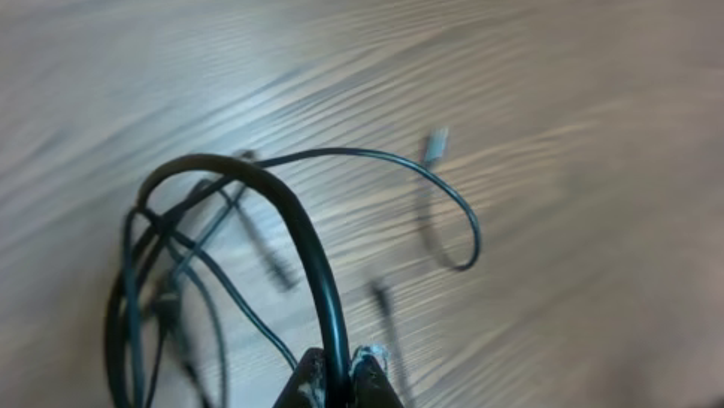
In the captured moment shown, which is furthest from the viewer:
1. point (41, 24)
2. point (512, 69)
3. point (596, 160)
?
point (596, 160)

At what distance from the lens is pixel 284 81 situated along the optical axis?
403 mm

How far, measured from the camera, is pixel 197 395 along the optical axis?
369 mm

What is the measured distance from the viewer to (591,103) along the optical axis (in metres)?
0.52

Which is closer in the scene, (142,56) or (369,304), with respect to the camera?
(142,56)

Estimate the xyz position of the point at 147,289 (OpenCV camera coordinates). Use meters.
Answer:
(-0.162, 0.064, 0.359)

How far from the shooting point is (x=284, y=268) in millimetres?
396

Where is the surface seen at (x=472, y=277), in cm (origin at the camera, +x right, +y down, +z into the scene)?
(10.3, 6.8, 45.7)

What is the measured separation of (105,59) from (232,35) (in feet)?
0.32

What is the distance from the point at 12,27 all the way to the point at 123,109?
0.09 meters

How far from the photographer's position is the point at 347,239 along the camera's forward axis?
1.365 feet

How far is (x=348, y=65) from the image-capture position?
16.65 inches

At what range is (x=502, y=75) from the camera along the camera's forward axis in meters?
0.48

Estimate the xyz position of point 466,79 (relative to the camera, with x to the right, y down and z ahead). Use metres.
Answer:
(0.099, -0.118, 0.464)

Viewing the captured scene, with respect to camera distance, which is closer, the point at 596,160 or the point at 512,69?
the point at 512,69

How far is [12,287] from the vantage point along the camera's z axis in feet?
1.08

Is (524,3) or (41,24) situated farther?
(524,3)

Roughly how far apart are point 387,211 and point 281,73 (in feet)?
0.48

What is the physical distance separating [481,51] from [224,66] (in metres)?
0.24

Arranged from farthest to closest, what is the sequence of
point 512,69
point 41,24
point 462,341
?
point 512,69
point 462,341
point 41,24

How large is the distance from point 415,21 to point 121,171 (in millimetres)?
285

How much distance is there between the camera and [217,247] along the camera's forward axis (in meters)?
0.38

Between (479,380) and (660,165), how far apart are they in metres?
0.32
